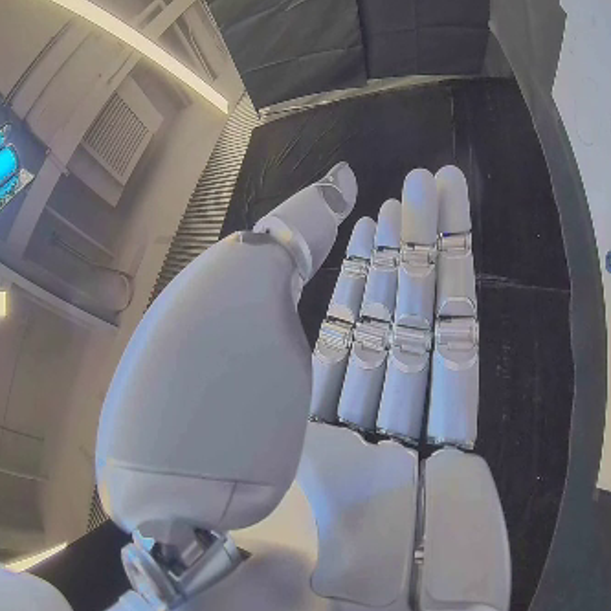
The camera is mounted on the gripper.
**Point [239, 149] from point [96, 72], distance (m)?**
1.22

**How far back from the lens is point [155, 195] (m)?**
1.65

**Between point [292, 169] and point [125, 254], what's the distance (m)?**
1.41

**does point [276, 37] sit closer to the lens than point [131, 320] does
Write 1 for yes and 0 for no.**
1

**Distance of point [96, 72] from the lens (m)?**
1.01

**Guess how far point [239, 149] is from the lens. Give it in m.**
1.27

